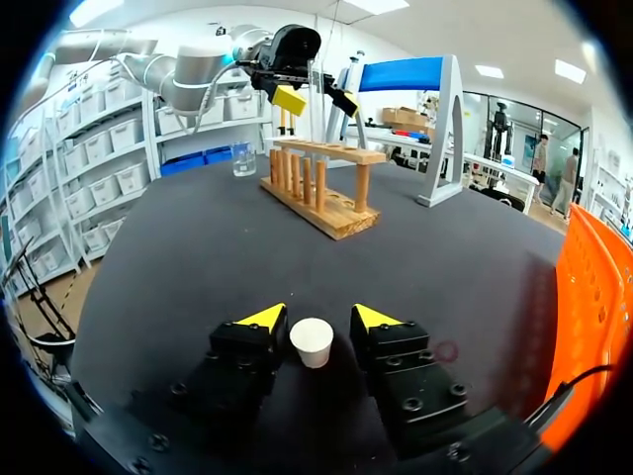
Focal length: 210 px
From where this photo was taken, how far away is the small white stopper located at column 314, row 341 in centimeters? Answer: 8.5 cm.
What's the distance to the spot at column 435, row 183 from the camera position in centimeters? Answer: 28.5 cm.
Camera-to-spot at column 260, row 135 range in centimeters? Answer: 217.0 cm.
